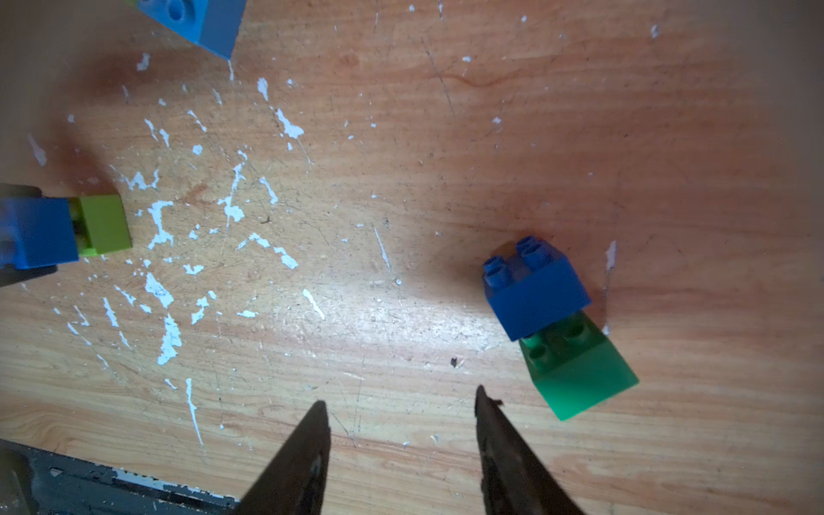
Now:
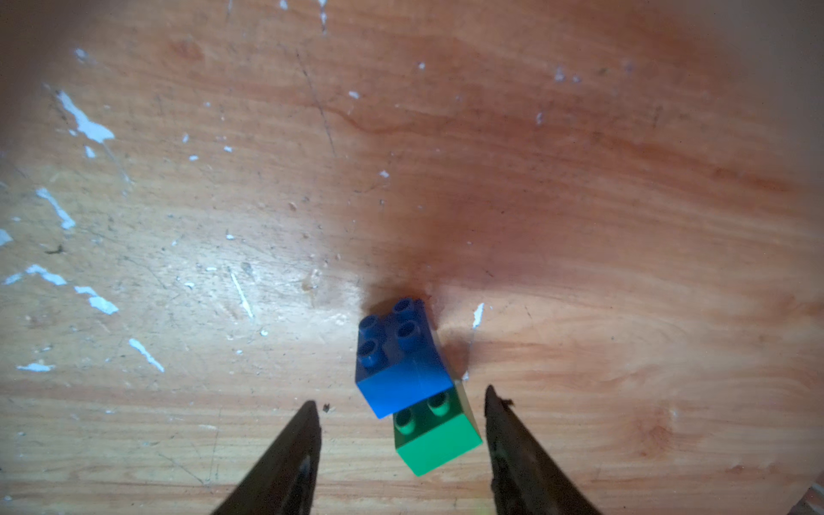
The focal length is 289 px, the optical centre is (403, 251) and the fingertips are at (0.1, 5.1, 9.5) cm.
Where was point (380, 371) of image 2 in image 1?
[507, 287]
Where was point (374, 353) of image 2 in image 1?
[501, 273]
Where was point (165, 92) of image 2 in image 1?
[334, 93]
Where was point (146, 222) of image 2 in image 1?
[319, 192]
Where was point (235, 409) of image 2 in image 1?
[375, 358]
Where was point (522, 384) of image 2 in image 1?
[685, 344]
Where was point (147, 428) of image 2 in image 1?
[310, 371]
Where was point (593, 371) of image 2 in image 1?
[797, 329]
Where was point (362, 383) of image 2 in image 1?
[494, 299]
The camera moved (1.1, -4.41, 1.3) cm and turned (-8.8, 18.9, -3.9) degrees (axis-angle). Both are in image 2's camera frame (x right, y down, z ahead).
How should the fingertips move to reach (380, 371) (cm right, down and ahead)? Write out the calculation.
Match in image 1: (507, 287)
Lens distortion: small
Corrected for the turn = (507, 287) rotated by (8.8, -18.9, 3.9) degrees = (406, 245)
Shift in y = 245 - 371 = -126 px
Pixels from centre = 245 - 251 = -6 px
Depth = (focal length × move down - pixels from centre × move ahead) / shift = (289 × (-4.41) - (-6) × 1.3) / (-126) = (-1274.49 - (-7.8)) / (-126) = -1266.69 / (-126) = 10.1 cm
Right of the camera ≈ -0.8 cm
Down from the camera ≈ 3.9 cm
Offset = (right, down, depth) - fingertips = (-0.8, 3.9, 10.1) - (0.1, 5.1, 9.5) = (-0.9, -1.2, 0.6) cm
Is that point where the fingertips would close? maybe
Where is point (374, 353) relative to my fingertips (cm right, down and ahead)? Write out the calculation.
Match in image 1: (501, 273)
Lens distortion: small
Corrected for the turn = (501, 273) rotated by (8.8, -18.9, 3.9) degrees = (402, 231)
Shift in y = 231 - 353 = -122 px
Pixels from centre = 231 - 251 = -20 px
Depth = (focal length × move down - pixels from centre × move ahead) / shift = (289 × (-4.41) - (-20) × 1.3) / (-122) = (-1274.49 - (-26)) / (-122) = -1248.49 / (-122) = 10.2 cm
Right of the camera ≈ -1.0 cm
Down from the camera ≈ 3.4 cm
Offset = (right, down, depth) - fingertips = (-1.0, 3.4, 10.2) - (0.1, 5.1, 9.5) = (-1.1, -1.7, 0.7) cm
Is that point where the fingertips would close? maybe
